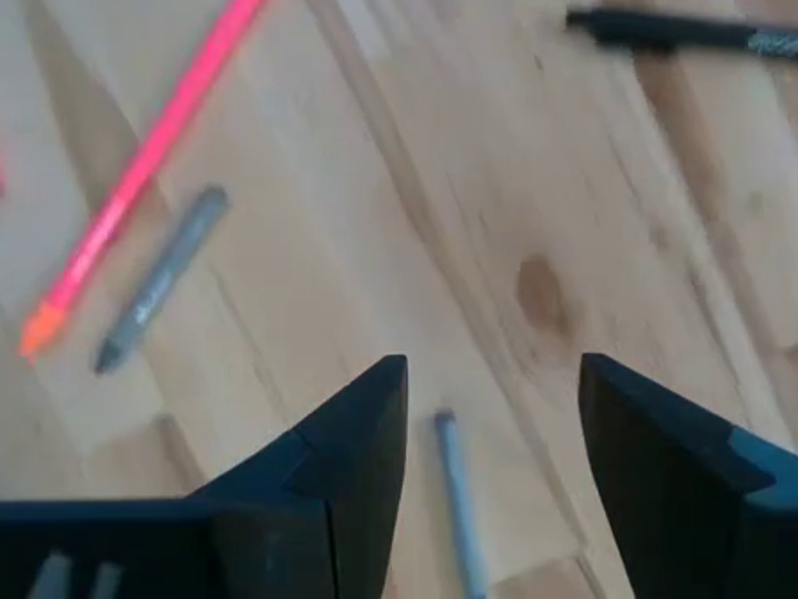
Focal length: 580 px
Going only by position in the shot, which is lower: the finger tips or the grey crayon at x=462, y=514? The grey crayon at x=462, y=514 is lower in the shot.
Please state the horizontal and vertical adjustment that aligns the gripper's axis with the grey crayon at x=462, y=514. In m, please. The offset is 0.004 meters to the left and 0.114 meters down.
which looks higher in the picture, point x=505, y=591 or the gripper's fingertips The gripper's fingertips are higher in the picture.
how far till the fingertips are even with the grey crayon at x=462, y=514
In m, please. 0.088 meters ahead.
